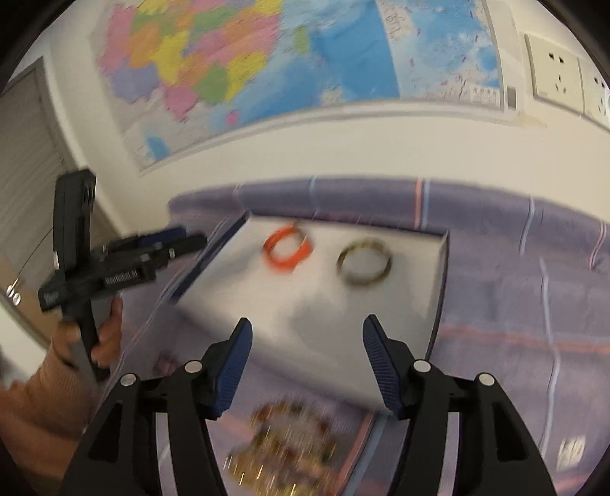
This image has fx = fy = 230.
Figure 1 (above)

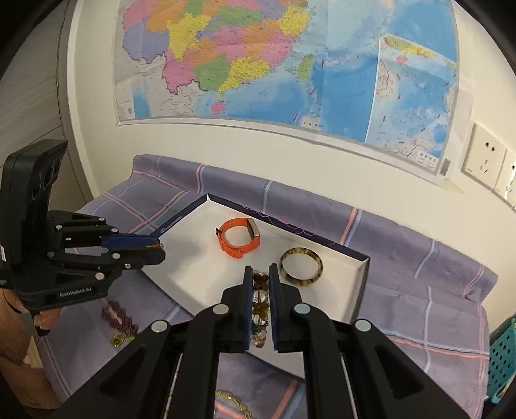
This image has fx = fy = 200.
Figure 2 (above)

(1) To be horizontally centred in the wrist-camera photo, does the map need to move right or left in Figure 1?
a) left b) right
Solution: b) right
